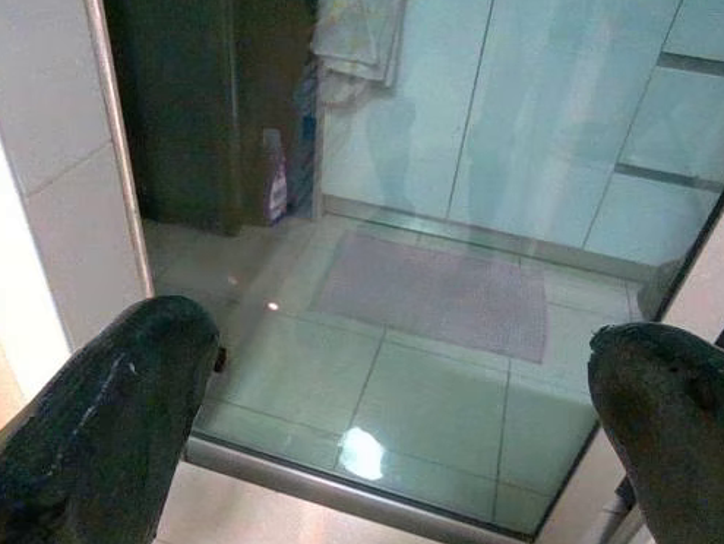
Prompt: What's the z-distance of the point at [38, 53] from the camera? (in millimetres)
Response: 471 millimeters

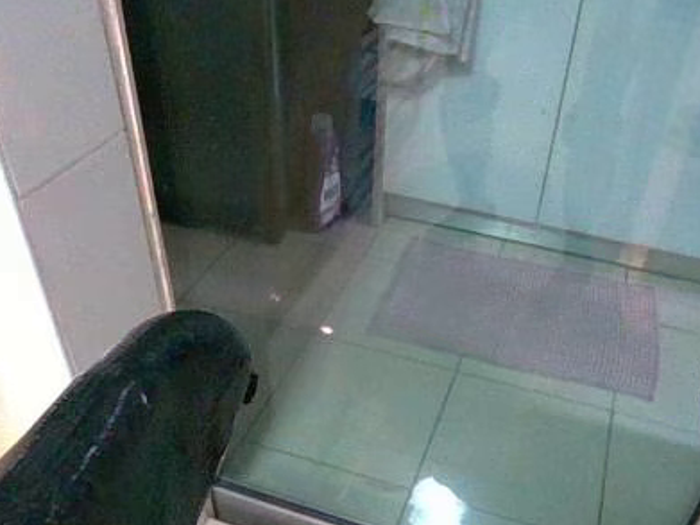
Prompt: What's the z-distance of the point at [489, 407] from the camera? (in millimetres)
Response: 822 millimeters

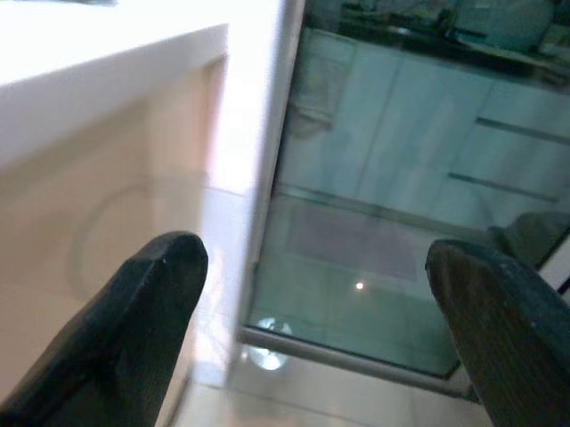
Prompt: What's the z-distance of the point at [503, 274] from the camera? (in millimetres)
Response: 69 millimeters

